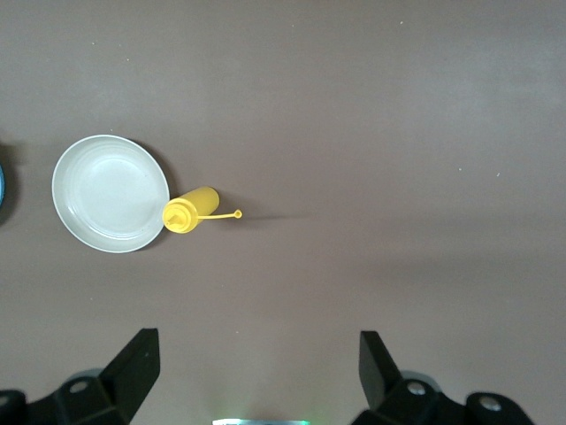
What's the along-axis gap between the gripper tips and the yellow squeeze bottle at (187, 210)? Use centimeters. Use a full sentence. Measured along the approach axis, the fingertips are short of the yellow squeeze bottle at (187, 210) by 28.4 cm.
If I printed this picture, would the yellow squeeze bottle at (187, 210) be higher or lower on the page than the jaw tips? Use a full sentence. The yellow squeeze bottle at (187, 210) is higher in the picture.
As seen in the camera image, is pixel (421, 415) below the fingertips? Yes.
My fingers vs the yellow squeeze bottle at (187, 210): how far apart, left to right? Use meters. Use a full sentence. Taken left-right from the claw, the yellow squeeze bottle at (187, 210) is located 0.112 m left.
